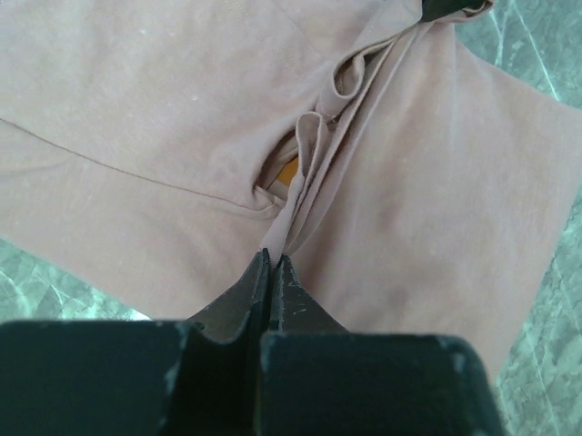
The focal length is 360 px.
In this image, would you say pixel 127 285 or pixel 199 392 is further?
pixel 127 285

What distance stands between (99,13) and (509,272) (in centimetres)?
30.7

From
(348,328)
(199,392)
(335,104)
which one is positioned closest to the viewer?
(199,392)

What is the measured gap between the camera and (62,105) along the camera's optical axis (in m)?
0.22

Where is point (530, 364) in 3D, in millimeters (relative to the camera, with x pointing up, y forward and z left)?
(-93, 226, -155)

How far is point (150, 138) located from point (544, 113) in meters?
0.25

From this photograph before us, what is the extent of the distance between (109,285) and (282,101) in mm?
154

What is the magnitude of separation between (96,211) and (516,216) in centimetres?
26.0

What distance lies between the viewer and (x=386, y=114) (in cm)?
21.4

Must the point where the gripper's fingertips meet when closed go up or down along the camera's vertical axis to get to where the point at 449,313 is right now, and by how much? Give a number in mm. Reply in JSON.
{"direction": "down", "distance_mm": 39}

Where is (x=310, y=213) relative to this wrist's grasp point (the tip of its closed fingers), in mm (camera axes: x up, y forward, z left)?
(21, 22, -16)

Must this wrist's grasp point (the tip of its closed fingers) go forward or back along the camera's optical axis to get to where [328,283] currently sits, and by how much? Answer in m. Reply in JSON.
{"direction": "forward", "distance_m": 0.057}

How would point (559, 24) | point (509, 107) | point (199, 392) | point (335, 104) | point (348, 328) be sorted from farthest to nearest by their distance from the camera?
point (559, 24) → point (509, 107) → point (348, 328) → point (335, 104) → point (199, 392)

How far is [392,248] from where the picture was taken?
213 millimetres

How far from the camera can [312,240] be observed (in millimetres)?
205

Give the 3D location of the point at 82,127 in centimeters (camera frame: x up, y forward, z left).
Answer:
(5.7, 21.7, 12.7)

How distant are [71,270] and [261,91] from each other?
0.523 feet

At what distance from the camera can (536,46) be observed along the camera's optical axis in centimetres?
24.8

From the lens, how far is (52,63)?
219 mm

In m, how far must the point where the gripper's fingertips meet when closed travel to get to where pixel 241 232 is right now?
0.07

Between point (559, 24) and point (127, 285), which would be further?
point (559, 24)

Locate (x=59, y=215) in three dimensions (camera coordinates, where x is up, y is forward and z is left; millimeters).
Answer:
(3, 211, 138)

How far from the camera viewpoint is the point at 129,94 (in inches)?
8.70

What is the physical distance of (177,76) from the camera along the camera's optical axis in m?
0.23

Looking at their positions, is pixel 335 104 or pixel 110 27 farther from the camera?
pixel 110 27

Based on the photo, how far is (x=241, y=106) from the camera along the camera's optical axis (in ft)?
0.74
